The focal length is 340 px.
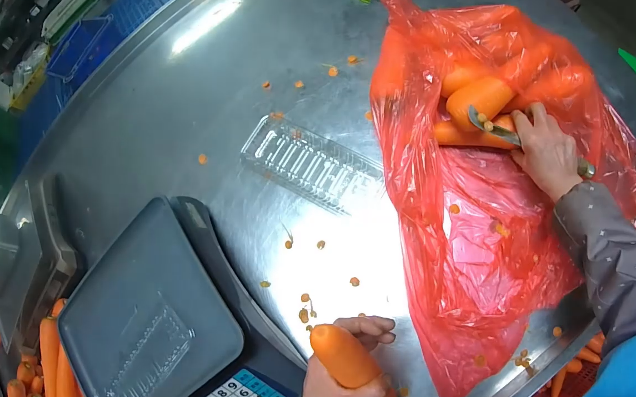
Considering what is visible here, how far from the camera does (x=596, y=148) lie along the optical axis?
35.8 centimetres

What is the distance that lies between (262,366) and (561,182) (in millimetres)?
446

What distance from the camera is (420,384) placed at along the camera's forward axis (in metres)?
0.42

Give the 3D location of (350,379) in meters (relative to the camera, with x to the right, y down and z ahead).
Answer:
(0.023, 0.145, 0.246)

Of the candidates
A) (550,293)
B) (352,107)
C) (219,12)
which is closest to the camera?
(550,293)

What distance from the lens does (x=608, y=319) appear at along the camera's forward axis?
240 millimetres

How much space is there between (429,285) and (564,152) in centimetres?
25.1

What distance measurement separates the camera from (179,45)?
2.241 feet

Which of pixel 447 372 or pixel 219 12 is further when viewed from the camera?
pixel 219 12

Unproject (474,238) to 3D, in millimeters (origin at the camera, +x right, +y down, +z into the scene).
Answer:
(218, 52, 440)

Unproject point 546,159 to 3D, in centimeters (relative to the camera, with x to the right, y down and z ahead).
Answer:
(28.2, -6.0, 35.8)

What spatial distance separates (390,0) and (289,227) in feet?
1.34

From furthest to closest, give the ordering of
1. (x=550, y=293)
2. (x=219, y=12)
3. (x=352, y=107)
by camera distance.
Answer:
(x=219, y=12) → (x=352, y=107) → (x=550, y=293)

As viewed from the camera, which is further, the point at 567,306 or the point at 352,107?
the point at 352,107

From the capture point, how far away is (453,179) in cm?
47.4

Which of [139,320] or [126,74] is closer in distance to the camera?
[139,320]

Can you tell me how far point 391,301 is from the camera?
45.1 centimetres

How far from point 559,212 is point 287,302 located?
1.280 ft

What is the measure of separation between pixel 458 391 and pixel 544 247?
0.783 feet

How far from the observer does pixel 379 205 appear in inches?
19.35

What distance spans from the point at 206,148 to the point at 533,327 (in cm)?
60.4

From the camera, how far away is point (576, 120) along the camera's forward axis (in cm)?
37.6

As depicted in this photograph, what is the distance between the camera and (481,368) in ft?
1.27
